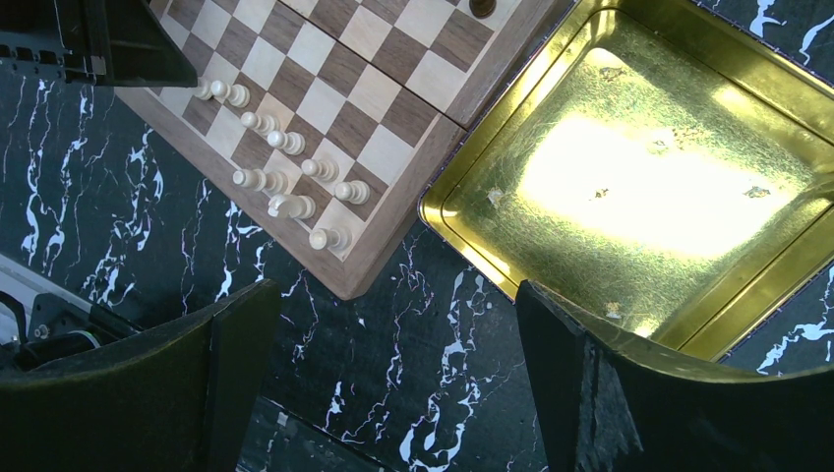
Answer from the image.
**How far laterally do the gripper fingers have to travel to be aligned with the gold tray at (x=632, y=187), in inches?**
5.4 inches to the right

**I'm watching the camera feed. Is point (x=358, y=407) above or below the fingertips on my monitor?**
Below

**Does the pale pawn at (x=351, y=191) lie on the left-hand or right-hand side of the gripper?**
Left

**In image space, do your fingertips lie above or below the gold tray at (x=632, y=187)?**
Below

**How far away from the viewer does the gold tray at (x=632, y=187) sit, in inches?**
About 10.0 inches

